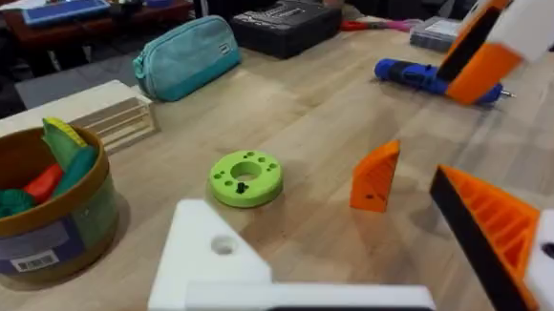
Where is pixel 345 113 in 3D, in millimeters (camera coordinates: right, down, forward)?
(111, -69, 567)

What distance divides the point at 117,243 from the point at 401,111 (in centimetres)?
45.7

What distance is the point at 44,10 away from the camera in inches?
51.54

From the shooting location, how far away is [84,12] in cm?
128.7

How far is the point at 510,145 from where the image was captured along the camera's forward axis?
1.616 ft

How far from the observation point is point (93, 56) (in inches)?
56.18

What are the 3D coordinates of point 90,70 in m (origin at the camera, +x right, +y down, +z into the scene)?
(-0.761, -0.348, 1.407)

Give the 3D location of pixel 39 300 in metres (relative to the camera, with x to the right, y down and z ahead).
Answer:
(-0.216, 0.132, 0.309)

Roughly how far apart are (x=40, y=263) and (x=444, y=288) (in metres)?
0.36

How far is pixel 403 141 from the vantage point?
1.650ft

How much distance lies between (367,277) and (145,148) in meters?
0.34

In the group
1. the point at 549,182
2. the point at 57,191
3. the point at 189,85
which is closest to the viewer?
the point at 57,191

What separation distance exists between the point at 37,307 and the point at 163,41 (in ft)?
1.43

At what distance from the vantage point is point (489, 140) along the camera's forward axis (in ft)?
1.65

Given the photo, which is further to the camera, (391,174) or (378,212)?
(378,212)

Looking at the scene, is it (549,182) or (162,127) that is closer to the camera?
(549,182)

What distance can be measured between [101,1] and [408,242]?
1495 mm

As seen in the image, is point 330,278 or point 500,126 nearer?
point 330,278

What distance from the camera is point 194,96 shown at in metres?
0.62

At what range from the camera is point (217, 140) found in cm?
50.8

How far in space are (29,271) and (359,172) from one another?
12.71 inches

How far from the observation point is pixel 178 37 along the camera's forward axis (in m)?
0.60

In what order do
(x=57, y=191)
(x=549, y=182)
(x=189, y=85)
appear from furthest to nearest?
(x=189, y=85) > (x=549, y=182) > (x=57, y=191)
